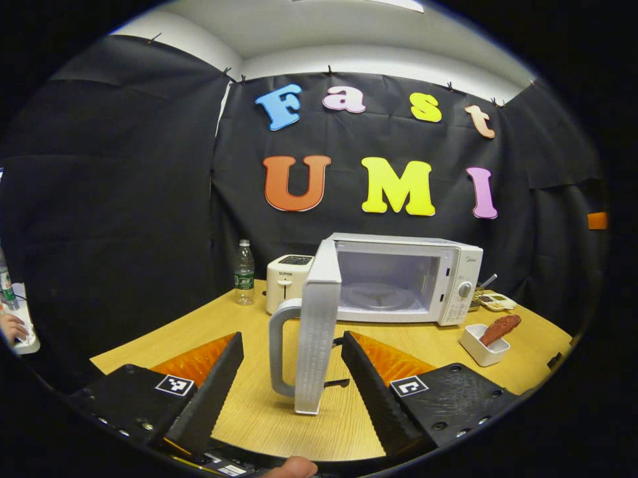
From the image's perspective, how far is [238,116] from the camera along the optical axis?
88.4cm

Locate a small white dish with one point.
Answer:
(478, 346)

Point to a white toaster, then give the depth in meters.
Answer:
(288, 273), 0.507 meters

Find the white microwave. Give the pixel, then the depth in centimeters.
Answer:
[454,265], 42.9 centimeters

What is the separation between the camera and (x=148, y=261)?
0.610 meters

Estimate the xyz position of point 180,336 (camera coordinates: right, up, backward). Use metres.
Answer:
(-0.291, -0.241, -0.337)

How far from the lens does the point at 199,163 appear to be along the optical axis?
780mm

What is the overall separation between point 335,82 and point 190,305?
148.7cm

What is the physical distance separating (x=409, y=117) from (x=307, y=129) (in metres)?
0.528

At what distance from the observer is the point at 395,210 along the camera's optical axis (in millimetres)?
884

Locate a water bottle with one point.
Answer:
(244,272)

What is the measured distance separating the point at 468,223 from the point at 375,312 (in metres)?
0.687

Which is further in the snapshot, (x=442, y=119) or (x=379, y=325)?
(x=442, y=119)

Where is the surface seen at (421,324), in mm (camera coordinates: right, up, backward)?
(280, -257, -483)

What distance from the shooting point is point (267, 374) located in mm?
279

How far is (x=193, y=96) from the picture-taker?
649 mm

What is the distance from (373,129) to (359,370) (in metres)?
1.049

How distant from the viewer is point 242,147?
89.4 centimetres

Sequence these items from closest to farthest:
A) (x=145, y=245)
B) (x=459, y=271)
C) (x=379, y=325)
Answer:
(x=459, y=271)
(x=379, y=325)
(x=145, y=245)

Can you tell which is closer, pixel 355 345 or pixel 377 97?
pixel 355 345

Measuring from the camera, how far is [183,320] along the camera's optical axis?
1.342 ft
